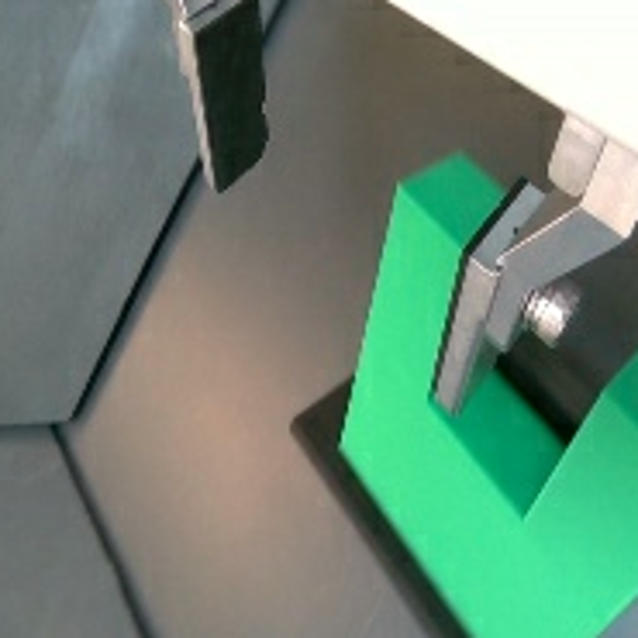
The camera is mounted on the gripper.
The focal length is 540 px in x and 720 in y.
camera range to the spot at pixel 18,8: 30.1 centimetres
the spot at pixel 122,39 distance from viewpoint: 30.8 centimetres
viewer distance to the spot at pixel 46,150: 31.8 centimetres
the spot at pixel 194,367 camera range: 31.6 centimetres
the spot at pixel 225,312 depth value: 31.0 centimetres
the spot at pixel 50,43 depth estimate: 30.6 centimetres
